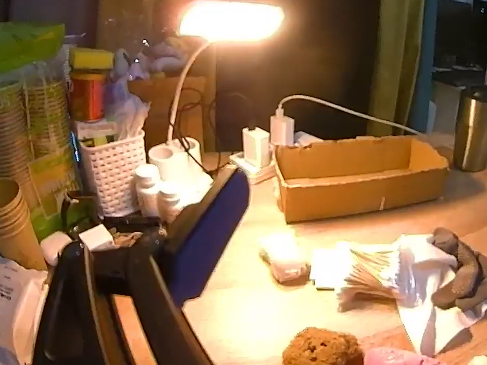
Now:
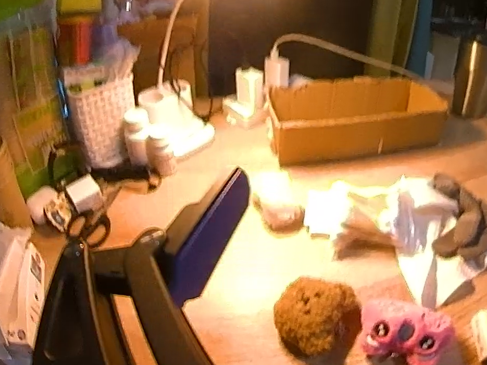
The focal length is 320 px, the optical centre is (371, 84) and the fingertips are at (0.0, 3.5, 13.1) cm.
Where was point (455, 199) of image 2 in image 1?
[454, 254]
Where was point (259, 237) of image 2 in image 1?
[267, 290]
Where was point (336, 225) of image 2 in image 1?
[340, 280]
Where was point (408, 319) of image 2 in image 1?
out of view
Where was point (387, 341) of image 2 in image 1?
out of view
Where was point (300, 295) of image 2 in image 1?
[307, 344]
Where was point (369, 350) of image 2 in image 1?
out of view
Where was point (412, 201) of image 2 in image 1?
[413, 256]
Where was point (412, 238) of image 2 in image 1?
[412, 291]
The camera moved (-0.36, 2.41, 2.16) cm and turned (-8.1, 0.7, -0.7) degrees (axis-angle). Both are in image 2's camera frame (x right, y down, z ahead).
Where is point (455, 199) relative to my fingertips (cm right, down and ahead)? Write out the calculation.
Same point in image 1: (454, 254)
Lens distortion: too large to triangulate
Depth ≈ 34.8 cm
Right of the camera ≈ 9.8 cm
Down from the camera ≈ 13.5 cm
From the fingertips = (right, down, depth) - fingertips = (9.8, 13.5, 34.8) - (0.0, 3.5, 13.1) = (9.8, 10.0, 21.7) cm
Between the fingers? no
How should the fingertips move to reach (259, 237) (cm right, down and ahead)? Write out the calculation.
Same point in image 1: (267, 290)
Lens distortion: too large to triangulate
Depth ≈ 29.1 cm
Right of the camera ≈ -11.8 cm
Down from the camera ≈ 15.9 cm
From the fingertips = (right, down, depth) - fingertips = (-11.8, 15.9, 29.1) - (0.0, 3.5, 13.1) = (-11.8, 12.4, 16.0) cm
Between the fingers? no
